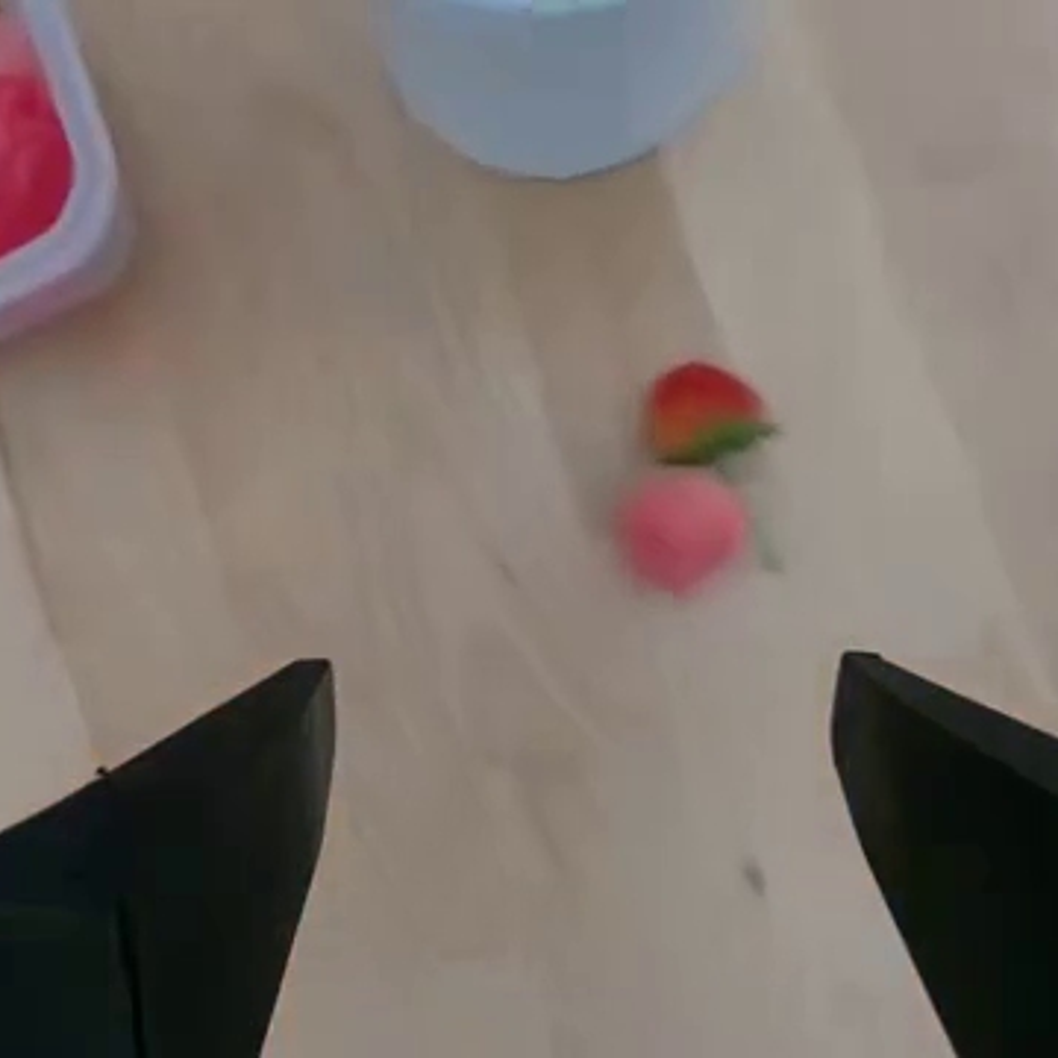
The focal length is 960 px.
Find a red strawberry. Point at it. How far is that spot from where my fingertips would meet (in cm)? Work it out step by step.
Where the fingertips would meet: at (581, 696), depth ≈ 10.9 cm
Red strawberry: at (703, 412), depth ≈ 22.4 cm
Forward = object depth - fingertip depth = 22.4 - 10.9 = 11.5 cm
Right of the fingertips ≈ 4.0 cm
Down from the fingertips ≈ -4.7 cm
Distance = √(forward² + right² + down²) = √(11.5² + 4.0² + (-4.7)²) = 13.1 cm
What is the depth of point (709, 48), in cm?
21.3
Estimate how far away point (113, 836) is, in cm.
6.5
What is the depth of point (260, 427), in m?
0.250
